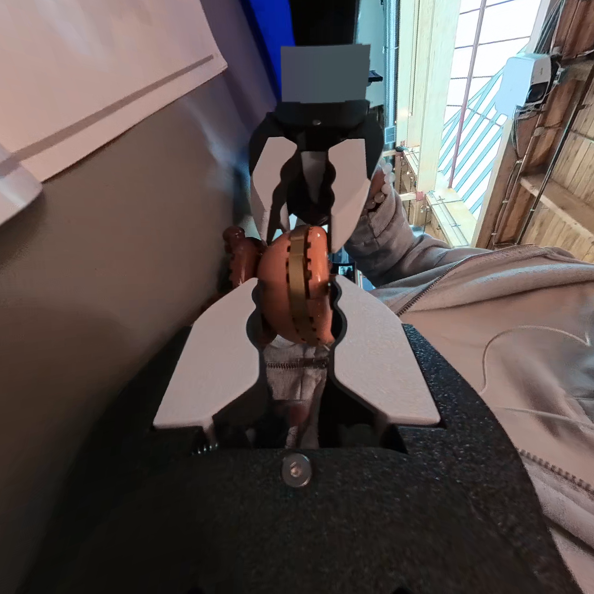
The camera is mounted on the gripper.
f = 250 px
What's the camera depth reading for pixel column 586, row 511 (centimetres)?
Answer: 15.7
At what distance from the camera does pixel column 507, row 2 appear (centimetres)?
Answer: 350.9
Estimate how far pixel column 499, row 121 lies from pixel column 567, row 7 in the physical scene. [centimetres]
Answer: 170.5
